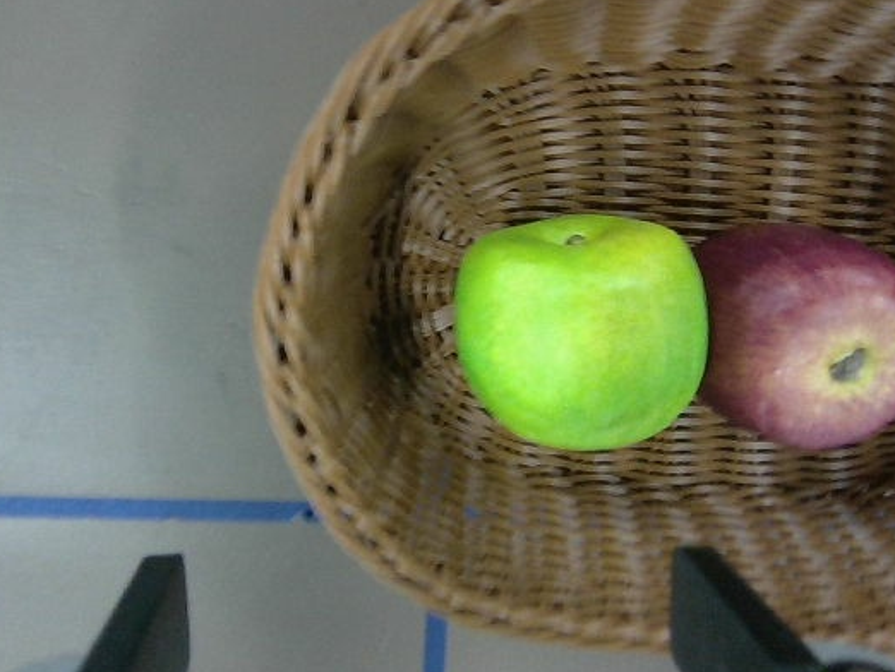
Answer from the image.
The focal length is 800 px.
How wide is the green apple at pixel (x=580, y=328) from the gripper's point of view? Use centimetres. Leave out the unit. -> 7.7
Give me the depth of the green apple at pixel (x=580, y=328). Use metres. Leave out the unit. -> 0.234
